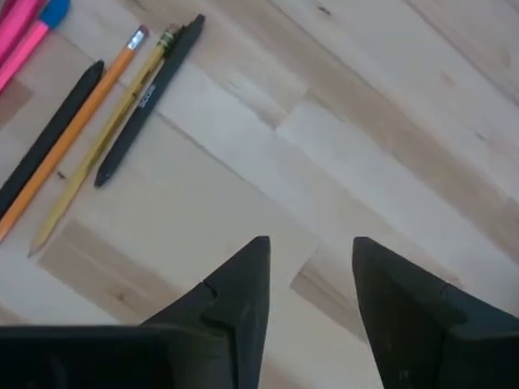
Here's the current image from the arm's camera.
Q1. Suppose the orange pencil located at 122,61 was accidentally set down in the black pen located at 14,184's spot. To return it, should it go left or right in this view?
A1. right

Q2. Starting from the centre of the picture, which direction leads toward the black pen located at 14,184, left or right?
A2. left

